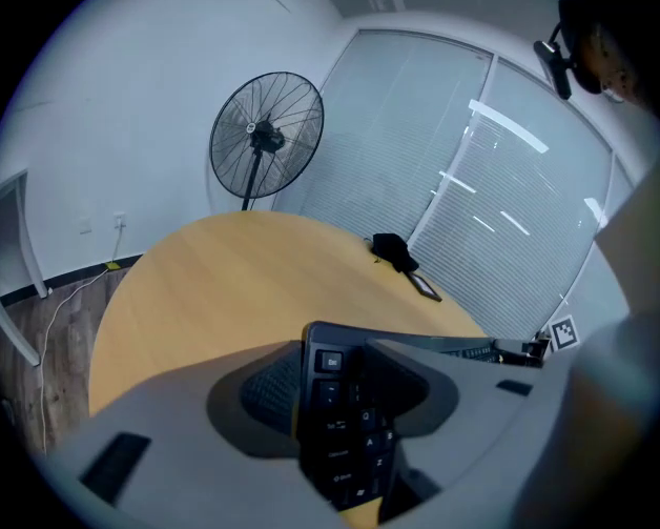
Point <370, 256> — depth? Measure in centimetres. ~58.2 cm
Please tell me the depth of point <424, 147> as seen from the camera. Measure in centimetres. ~68.4 cm
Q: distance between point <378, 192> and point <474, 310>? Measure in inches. ~35.7 in
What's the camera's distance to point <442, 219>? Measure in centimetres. ~73.6 cm
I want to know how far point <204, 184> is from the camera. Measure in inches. ~33.9 in
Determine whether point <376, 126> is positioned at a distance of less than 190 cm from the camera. yes
